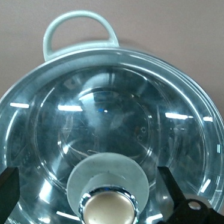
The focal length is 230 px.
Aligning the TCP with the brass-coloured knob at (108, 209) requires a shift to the right.
